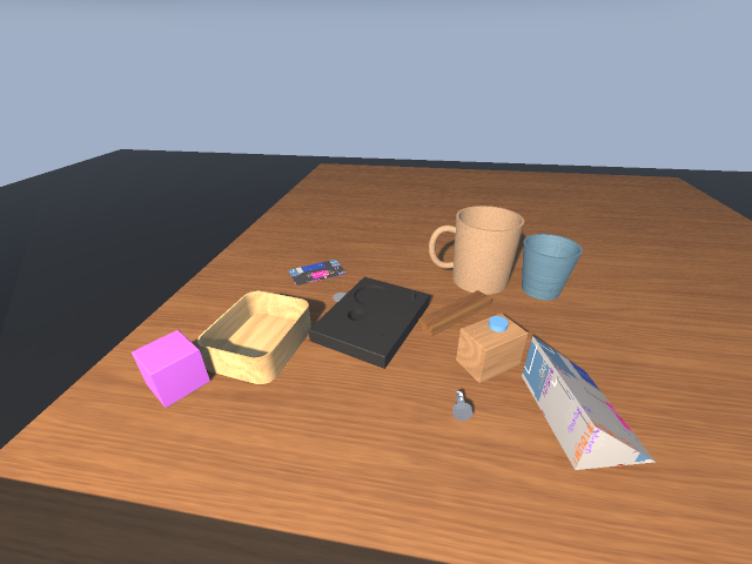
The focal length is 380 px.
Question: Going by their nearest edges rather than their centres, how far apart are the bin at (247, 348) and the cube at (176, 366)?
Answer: 0.7 centimetres

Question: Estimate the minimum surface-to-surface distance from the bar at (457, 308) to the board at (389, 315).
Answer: 0.5 centimetres

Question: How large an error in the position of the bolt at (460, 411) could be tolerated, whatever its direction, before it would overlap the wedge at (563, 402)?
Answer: 7.4 centimetres

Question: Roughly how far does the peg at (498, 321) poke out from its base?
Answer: 0.7 centimetres

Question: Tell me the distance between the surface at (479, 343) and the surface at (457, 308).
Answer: 11.7 centimetres

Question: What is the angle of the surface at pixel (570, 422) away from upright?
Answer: 0 degrees

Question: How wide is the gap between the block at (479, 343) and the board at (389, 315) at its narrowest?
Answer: 6.9 centimetres

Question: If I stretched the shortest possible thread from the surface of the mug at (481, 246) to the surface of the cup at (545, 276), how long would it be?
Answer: 0.6 centimetres

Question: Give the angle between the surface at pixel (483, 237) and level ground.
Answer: 88 degrees

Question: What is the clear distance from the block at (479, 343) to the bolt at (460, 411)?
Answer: 3.3 centimetres

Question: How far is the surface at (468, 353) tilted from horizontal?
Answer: 90 degrees

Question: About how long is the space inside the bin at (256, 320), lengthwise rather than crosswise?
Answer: 11.4 centimetres

